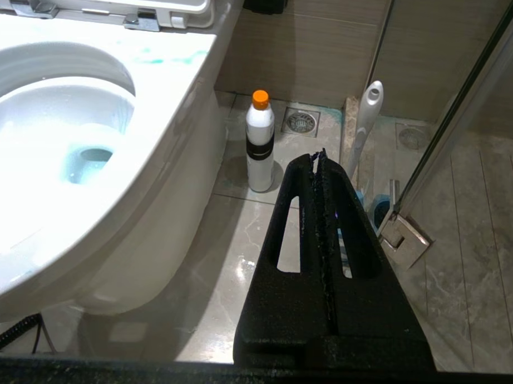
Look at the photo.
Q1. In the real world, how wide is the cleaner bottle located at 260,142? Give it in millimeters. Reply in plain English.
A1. roughly 58 mm

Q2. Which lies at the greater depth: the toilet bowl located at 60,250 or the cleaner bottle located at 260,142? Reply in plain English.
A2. It would be the cleaner bottle.

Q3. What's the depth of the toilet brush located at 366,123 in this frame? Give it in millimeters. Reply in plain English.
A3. Maybe 493 mm.

